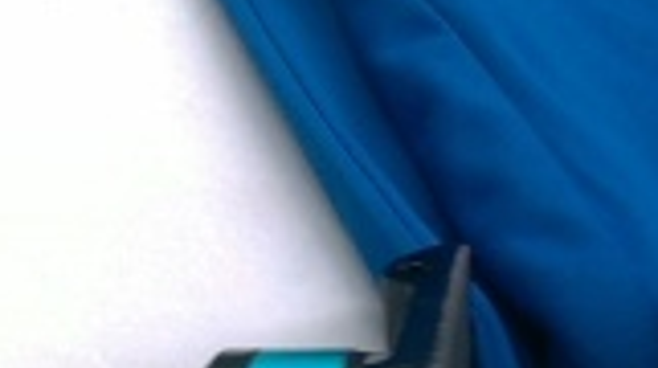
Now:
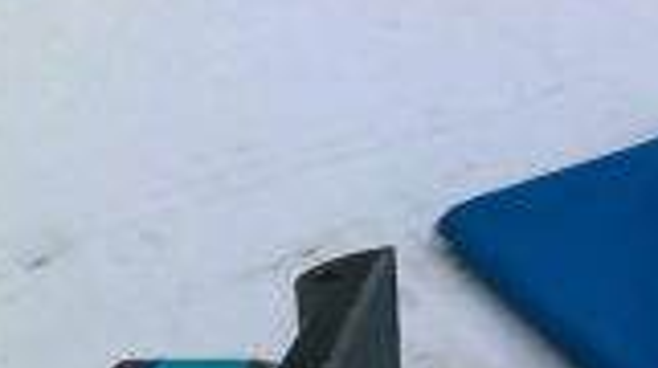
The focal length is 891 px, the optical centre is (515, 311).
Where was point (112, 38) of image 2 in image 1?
out of view
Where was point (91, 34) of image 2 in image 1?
out of view
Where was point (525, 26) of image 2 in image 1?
out of view
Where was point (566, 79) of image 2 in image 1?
out of view
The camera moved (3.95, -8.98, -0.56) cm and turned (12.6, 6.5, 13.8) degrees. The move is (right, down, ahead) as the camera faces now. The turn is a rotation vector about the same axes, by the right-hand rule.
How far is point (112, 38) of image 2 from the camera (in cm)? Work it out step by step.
Same point in image 1: out of view, so can't triangulate
Depth by eye ≈ 35.2 cm
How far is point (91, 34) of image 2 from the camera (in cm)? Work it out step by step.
Same point in image 1: out of view, so can't triangulate
Depth by eye ≈ 35.3 cm
